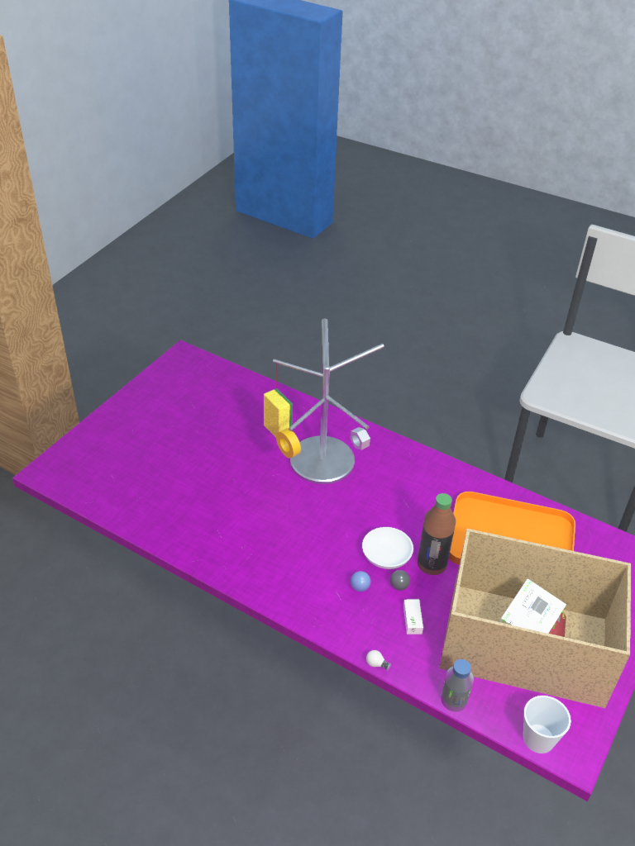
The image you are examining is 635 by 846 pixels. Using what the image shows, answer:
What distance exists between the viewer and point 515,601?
1.67 metres

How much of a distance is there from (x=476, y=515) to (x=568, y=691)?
447 millimetres

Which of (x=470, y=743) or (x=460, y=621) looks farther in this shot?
(x=470, y=743)

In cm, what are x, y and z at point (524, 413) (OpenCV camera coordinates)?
(62.4, -2.9, 277.3)

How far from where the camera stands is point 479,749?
241.6 centimetres

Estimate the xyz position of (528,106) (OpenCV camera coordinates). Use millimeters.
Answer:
(1011, -1513, 4400)

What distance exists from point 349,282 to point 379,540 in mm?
2252

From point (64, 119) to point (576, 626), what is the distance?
2855 millimetres

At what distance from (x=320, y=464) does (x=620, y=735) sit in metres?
1.17

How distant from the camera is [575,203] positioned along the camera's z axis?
4548 mm

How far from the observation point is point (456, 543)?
1.91 meters

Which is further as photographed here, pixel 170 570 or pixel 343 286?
pixel 343 286

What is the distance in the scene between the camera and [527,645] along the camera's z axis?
158.2 cm

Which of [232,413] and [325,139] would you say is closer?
[232,413]

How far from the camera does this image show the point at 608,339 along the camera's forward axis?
3743mm

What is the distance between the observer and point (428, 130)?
4.73 meters

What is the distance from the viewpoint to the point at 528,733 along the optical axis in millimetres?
1549
